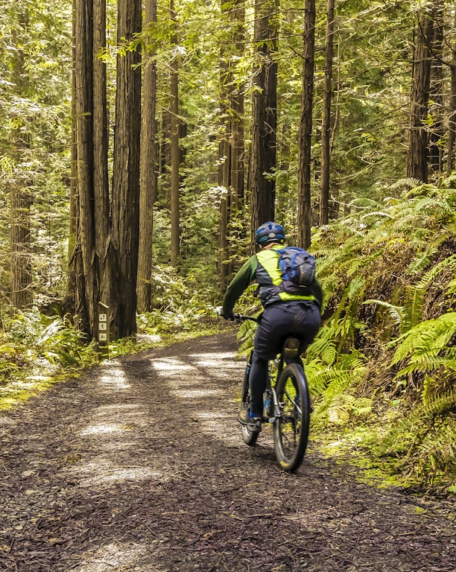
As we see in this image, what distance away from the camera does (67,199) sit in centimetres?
2795

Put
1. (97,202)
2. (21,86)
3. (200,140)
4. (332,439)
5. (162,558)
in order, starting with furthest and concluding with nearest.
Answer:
(200,140) > (21,86) > (97,202) > (332,439) > (162,558)

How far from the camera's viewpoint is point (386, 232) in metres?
8.88

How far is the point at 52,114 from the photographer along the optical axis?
14.5 metres

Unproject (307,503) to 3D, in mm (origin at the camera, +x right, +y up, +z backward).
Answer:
(553, -1513, -4145)

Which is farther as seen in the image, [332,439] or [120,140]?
[120,140]

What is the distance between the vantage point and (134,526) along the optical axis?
3.78 metres

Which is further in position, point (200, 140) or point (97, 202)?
point (200, 140)

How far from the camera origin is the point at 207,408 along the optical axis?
768 centimetres

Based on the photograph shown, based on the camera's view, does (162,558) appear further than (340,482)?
No

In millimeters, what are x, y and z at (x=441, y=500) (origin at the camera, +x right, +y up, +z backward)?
(1453, -1458, -4051)

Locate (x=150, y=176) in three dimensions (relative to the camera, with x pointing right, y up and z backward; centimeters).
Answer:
(-260, 369, -2009)

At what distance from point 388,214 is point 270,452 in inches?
209

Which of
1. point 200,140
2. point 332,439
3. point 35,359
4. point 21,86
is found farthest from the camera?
point 200,140

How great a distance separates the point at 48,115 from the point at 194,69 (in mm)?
10375

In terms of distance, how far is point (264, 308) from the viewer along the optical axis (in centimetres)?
520

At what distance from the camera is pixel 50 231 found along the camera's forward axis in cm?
2469

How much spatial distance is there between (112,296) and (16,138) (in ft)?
27.0

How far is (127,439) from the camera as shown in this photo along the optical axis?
6.11 meters

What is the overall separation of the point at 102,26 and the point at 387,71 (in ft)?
26.1

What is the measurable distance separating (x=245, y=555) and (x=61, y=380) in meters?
7.48

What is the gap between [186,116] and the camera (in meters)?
35.2

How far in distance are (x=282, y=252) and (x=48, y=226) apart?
22.8 meters
